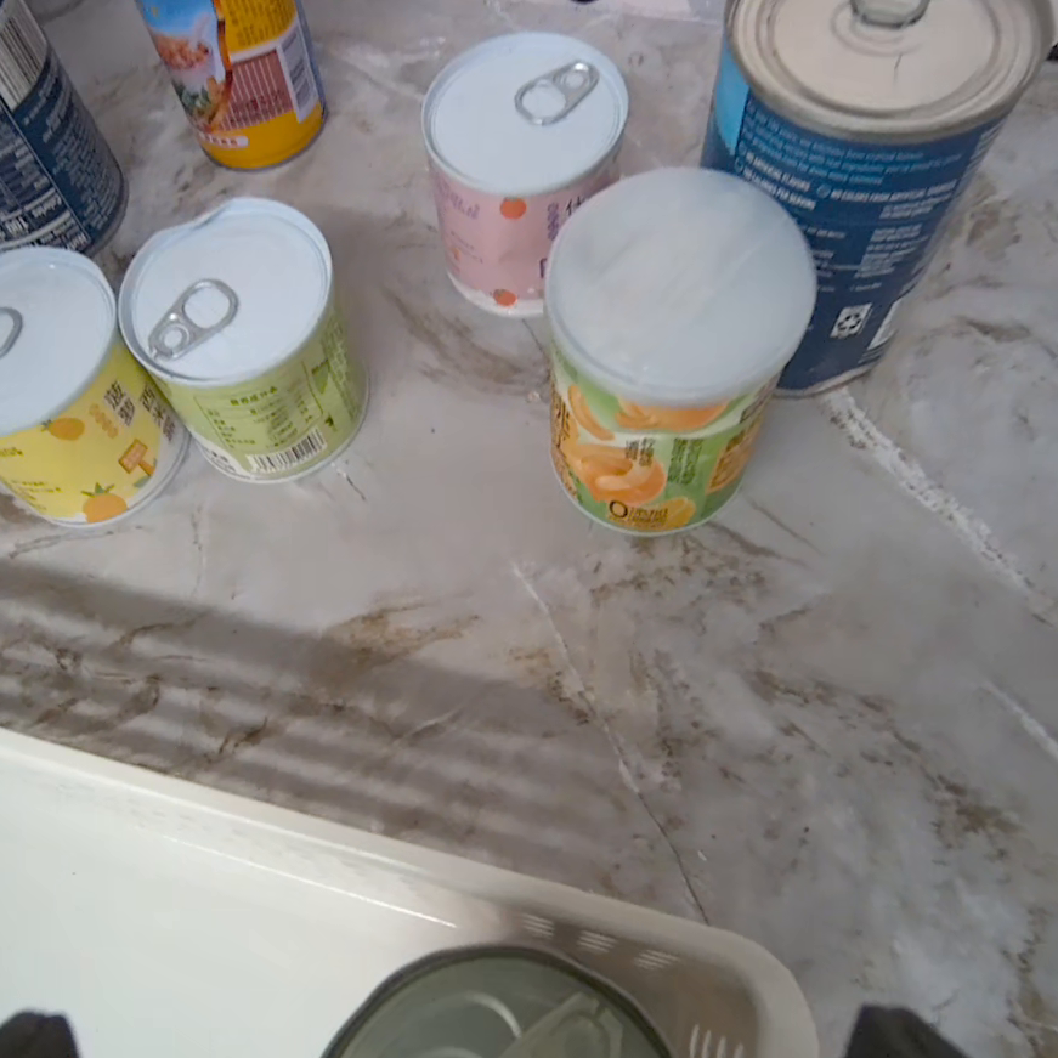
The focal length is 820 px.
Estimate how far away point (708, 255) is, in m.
0.233
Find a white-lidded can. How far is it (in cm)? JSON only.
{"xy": [527, 107], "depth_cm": 30.2}
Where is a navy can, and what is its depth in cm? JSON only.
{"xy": [884, 10], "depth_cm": 23.5}
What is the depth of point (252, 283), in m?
0.282
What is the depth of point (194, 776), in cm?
28.1
